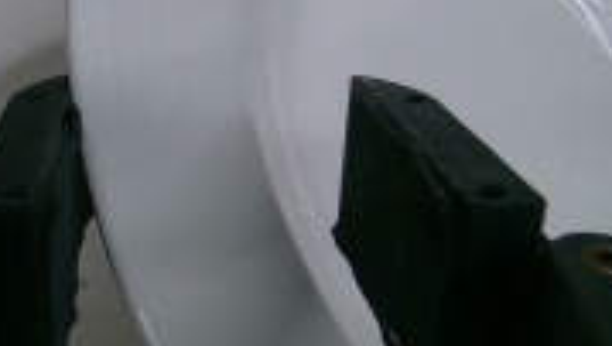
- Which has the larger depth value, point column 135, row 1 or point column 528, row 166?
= point column 528, row 166
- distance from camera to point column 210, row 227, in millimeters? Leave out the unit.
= 92
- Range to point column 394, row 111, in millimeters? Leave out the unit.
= 93
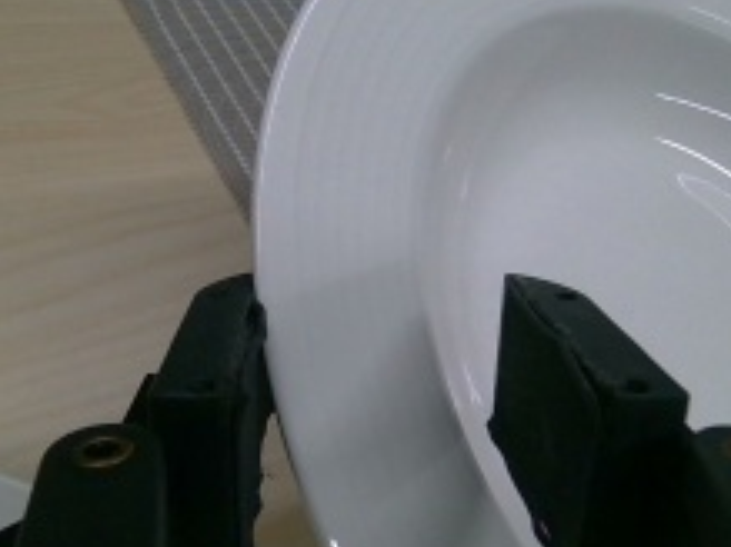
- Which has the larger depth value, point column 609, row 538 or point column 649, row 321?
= point column 649, row 321
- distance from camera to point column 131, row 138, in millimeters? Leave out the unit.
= 281
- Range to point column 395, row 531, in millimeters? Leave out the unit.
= 85
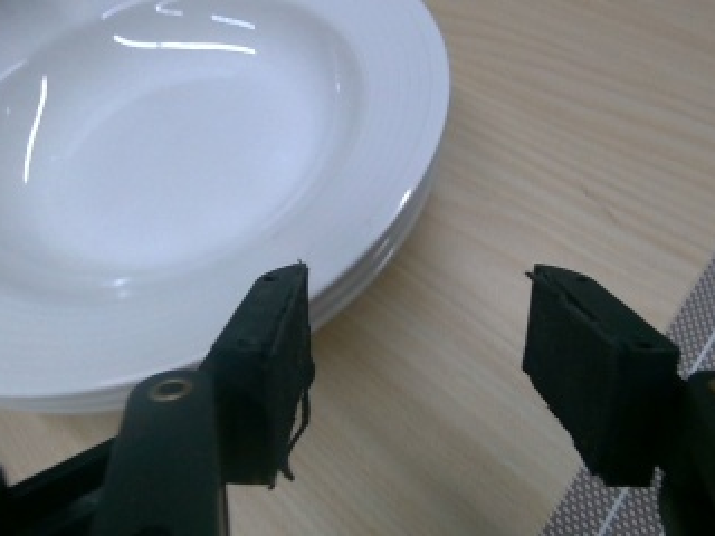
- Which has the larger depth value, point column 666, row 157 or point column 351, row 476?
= point column 666, row 157
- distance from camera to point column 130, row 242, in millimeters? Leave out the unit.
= 192
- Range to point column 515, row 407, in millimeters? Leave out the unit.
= 155
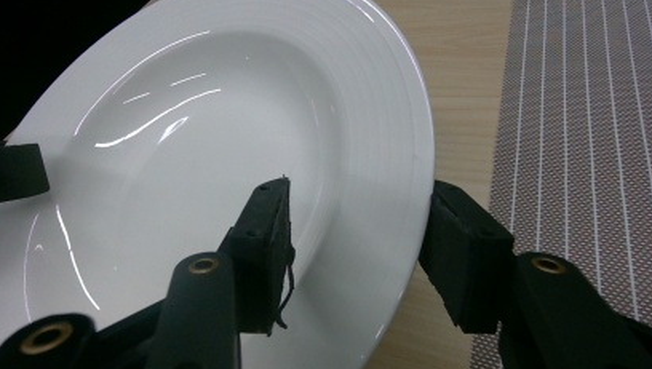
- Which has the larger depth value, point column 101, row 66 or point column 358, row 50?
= point column 101, row 66
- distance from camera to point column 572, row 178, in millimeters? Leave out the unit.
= 197
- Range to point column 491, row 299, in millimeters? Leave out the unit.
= 73
